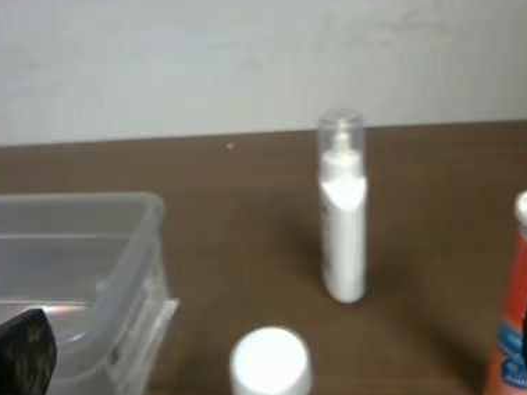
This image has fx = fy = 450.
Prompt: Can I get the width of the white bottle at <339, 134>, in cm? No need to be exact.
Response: about 3 cm

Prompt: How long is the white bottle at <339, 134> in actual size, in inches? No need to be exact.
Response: about 6 in

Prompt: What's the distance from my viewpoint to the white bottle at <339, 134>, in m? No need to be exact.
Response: about 0.30 m

